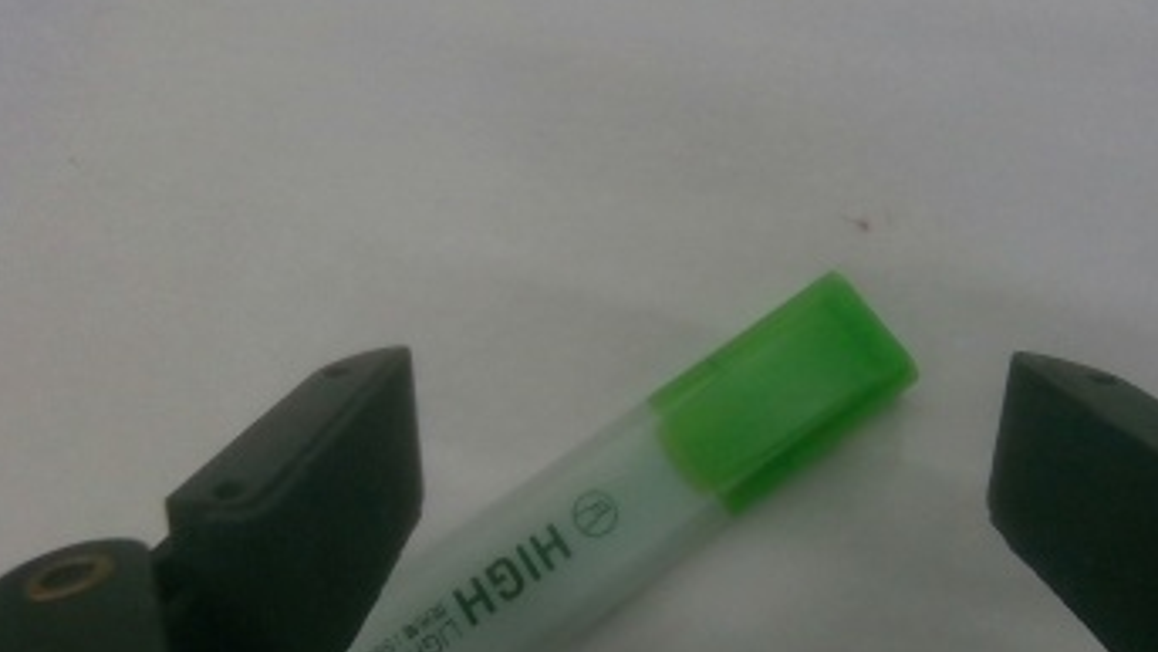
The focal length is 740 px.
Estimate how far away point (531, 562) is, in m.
0.11
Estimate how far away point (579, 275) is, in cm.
14.3
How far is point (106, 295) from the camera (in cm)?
14.8
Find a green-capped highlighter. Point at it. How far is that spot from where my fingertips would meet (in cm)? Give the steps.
Where the fingertips would meet: at (695, 377), depth ≈ 11.2 cm
Green-capped highlighter: at (633, 518), depth ≈ 11.5 cm
Forward = object depth − fingertip depth = 11.5 − 11.2 = 0.3 cm
Right of the fingertips ≈ -0.9 cm
Down from the fingertips ≈ 2.2 cm
Straight-line distance = √(forward² + right² + down²) = √(0.3² + (-0.9)² + 2.2²) = 2.4 cm
